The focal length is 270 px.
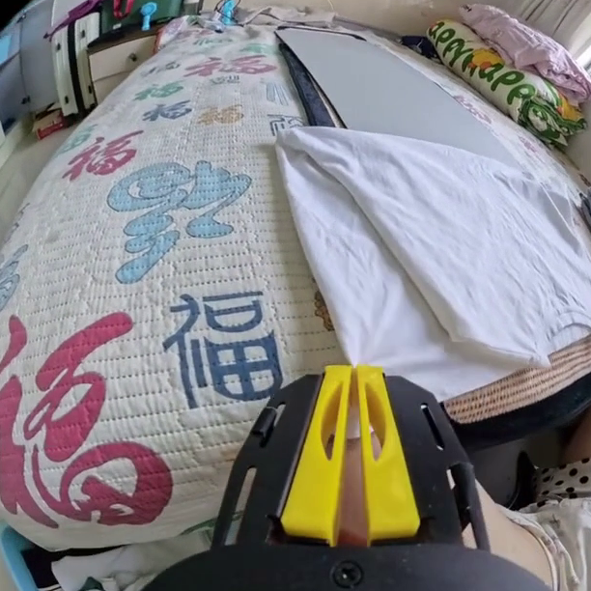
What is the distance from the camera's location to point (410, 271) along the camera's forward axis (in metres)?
0.345

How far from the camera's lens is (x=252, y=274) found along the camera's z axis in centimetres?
32.6

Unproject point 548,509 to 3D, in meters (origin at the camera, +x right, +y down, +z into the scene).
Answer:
(0.536, 0.439, 0.281)

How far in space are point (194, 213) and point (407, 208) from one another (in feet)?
1.048

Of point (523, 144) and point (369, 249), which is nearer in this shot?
point (369, 249)

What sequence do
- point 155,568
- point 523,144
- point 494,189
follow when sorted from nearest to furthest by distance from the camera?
point 155,568 < point 494,189 < point 523,144

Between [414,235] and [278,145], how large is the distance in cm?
29.1

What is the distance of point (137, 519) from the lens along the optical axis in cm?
21.0

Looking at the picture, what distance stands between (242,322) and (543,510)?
2.369 feet

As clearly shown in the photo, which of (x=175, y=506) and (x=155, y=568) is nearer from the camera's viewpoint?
(x=175, y=506)

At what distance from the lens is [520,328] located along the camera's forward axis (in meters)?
0.325

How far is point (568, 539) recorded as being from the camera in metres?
0.176

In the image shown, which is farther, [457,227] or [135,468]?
[457,227]

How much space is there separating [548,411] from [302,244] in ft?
1.565

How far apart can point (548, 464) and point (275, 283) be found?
970 millimetres

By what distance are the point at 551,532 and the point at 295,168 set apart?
2.734 feet

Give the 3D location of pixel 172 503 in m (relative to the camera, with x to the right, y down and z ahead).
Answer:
(-0.146, 0.207, 0.222)

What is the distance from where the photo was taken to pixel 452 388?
274 millimetres

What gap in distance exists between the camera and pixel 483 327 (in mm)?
315

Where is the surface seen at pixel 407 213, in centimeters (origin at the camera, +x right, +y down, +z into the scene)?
(16.9, -13.6, 40.5)

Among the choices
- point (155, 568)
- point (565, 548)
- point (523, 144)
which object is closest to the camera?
point (565, 548)

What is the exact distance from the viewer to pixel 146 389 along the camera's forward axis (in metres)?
0.237

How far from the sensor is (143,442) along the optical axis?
0.709 feet
